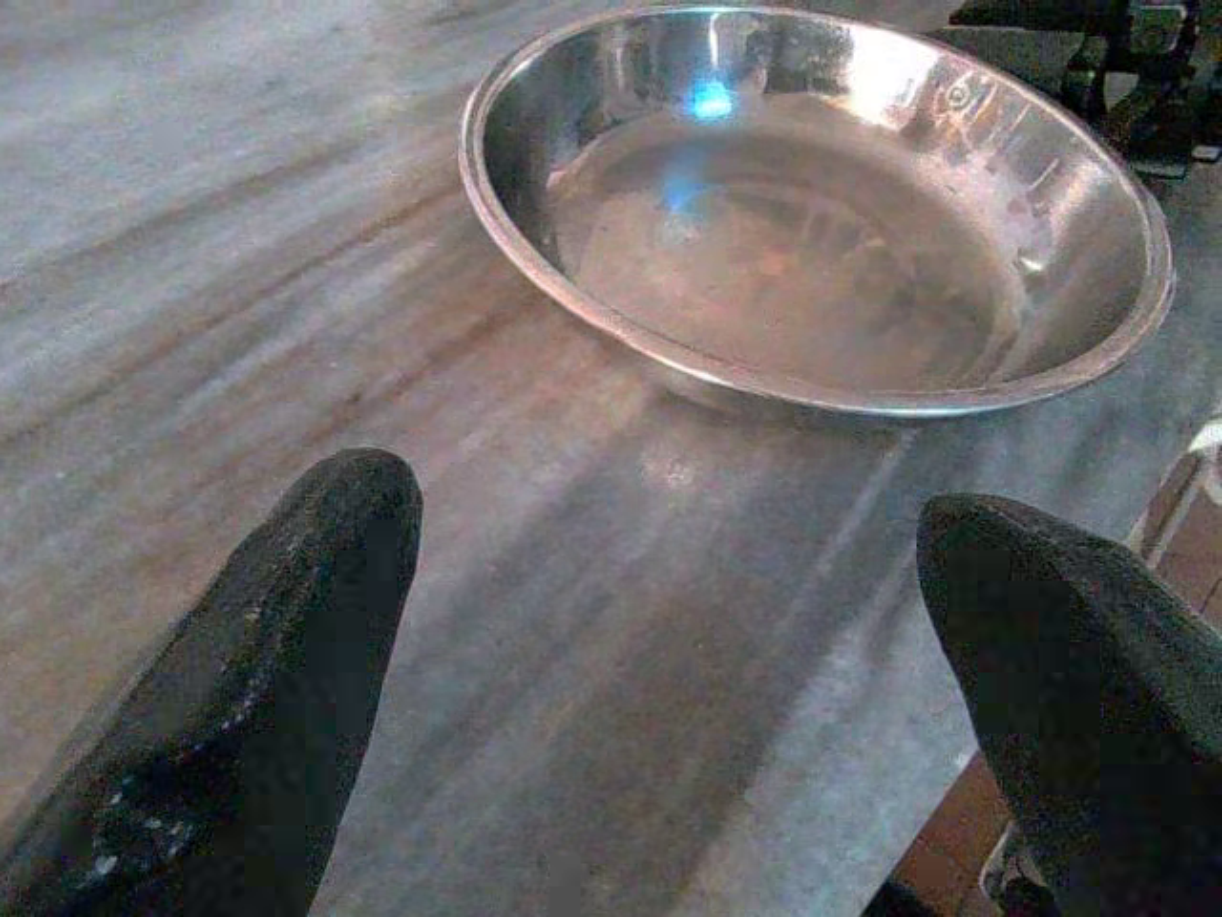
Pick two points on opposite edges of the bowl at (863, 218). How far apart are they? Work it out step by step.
Real size ≈ 15.9 cm
Opposite edges: (461, 160), (1172, 263)
Apparent size = √((1172 - 461)² + (263 - 160)²) = 718 px
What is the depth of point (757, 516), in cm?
14.0
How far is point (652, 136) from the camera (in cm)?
21.3
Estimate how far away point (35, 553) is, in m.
0.123
